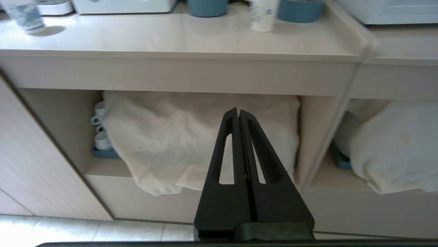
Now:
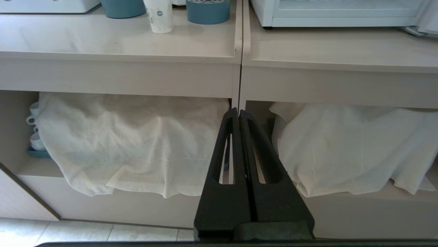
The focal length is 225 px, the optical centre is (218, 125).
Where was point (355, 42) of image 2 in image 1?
out of view
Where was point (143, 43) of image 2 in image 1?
[252, 41]
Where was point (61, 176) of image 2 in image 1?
[128, 176]
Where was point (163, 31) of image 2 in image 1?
[265, 29]
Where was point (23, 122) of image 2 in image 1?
[87, 123]
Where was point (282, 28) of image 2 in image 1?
[380, 26]
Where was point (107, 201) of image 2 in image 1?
[167, 201]
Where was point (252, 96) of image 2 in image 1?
[359, 94]
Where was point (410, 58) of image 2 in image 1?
out of view
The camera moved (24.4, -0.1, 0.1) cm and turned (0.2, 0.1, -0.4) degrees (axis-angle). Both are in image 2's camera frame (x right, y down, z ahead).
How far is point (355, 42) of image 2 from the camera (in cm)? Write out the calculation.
In image 1: out of view, so can't triangulate
Estimated depth ≈ 49.9 cm
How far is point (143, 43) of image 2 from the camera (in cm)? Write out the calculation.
In image 1: (252, 41)
Lens distortion: small
Without the rotation = (252, 41) rotated by (-0.2, -0.1, 0.4) degrees = (252, 42)
Shift in x = 252 − 143 = 109 px
Pixels from centre = 252 − 218 = 34 px
Depth = (focal length × move right − pixels from centre × move ahead) ÷ shift = (225 × 24.4 − 34 × 0.1) ÷ 109 = (5490 − 3.4) ÷ 109 = 5486.6 ÷ 109 = 50.3 cm
